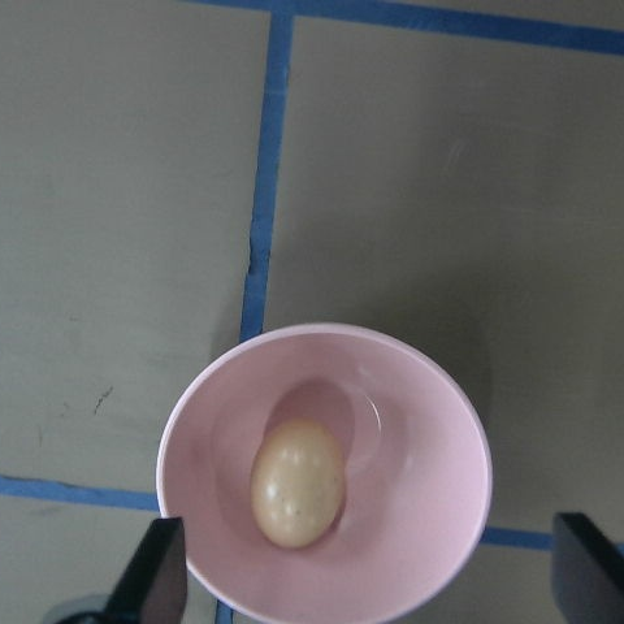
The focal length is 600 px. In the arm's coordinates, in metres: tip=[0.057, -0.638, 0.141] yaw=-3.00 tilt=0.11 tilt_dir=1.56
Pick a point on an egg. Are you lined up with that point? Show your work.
Egg: pixel (297, 477)
Going straight down, the gripper lands at: (347, 379)
Offset right in the picture ≈ -0.024 m
Offset up in the picture ≈ -0.040 m
Picture right, in the arm's axes = (cos(yaw), sin(yaw)) = (cos(-3.00), sin(-3.00)) = (-0.990, -0.141)
Picture up, in the arm's axes = (-sin(yaw), cos(yaw)) = (0.141, -0.990)
Move = offset right * picture right + offset up * picture up = -0.024 * (-0.990, -0.141) + (-0.040) * (0.141, -0.990) = (0.018, 0.043) m
New position = tip + move = (0.057, -0.638) + (0.018, 0.043) = (0.075, -0.595) m
Length of the move = sqrt(0.018^2 + 0.043^2) = 0.047 m
Lined up (within 0.02 m)? 0.047 >= 0.02, so no
